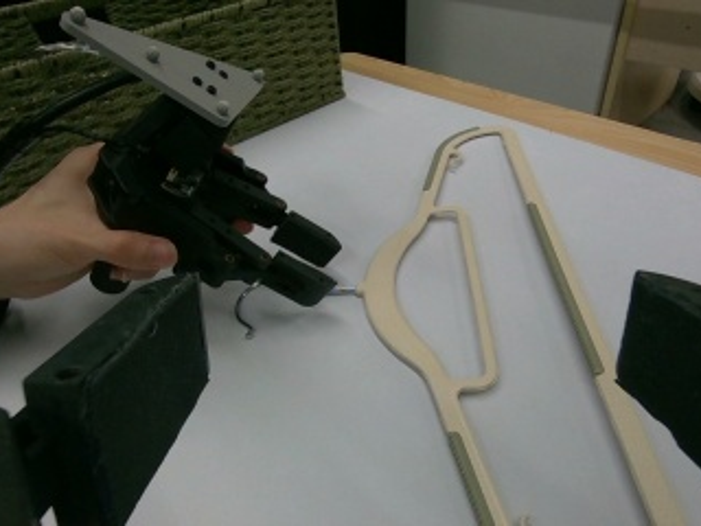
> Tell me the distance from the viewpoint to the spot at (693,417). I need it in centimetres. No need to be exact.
The depth is 8 centimetres.
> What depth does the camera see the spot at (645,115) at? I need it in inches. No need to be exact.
It's roughly 63 inches from the lens.
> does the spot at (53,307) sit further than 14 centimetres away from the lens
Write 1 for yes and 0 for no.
1
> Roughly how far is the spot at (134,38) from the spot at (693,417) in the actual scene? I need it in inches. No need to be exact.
Roughly 10 inches in a straight line.
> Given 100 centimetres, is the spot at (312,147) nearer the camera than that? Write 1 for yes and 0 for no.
1
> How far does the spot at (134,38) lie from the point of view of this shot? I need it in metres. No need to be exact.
Maybe 0.22 metres.
